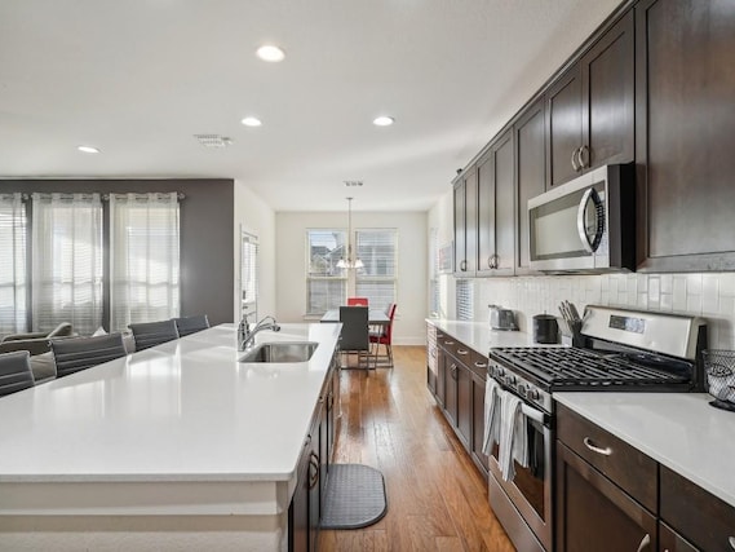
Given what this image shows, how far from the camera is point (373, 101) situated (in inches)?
112

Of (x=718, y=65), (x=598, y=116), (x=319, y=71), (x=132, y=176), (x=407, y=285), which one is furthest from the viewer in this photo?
(x=407, y=285)

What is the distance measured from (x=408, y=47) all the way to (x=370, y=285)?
5.93 meters

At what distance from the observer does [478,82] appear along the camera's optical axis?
2.58 m

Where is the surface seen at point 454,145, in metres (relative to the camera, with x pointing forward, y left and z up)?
(3.86, -0.81, 1.22)

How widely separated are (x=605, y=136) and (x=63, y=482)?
6.99 ft

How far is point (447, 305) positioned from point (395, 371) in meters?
1.33

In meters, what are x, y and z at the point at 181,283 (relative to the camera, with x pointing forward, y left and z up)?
(5.08, 2.31, -0.10)

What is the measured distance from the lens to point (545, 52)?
88.4 inches

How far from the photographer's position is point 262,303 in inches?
266

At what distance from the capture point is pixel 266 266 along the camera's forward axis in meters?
7.09

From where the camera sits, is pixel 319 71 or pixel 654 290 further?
pixel 319 71

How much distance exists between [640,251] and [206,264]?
468cm

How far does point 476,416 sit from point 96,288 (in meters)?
4.68

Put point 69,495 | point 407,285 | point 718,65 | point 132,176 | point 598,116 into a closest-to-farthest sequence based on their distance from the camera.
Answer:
point 69,495, point 718,65, point 598,116, point 132,176, point 407,285

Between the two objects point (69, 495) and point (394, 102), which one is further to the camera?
point (394, 102)

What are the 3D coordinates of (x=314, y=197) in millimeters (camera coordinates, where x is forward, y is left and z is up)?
(6409, 829, 1227)

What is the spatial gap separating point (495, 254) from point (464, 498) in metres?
1.64

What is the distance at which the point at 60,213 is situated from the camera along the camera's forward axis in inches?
195

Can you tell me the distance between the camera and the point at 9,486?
952 mm

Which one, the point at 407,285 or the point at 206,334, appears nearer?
the point at 206,334

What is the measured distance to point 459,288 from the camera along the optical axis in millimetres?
5797

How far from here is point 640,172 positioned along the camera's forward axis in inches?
59.5
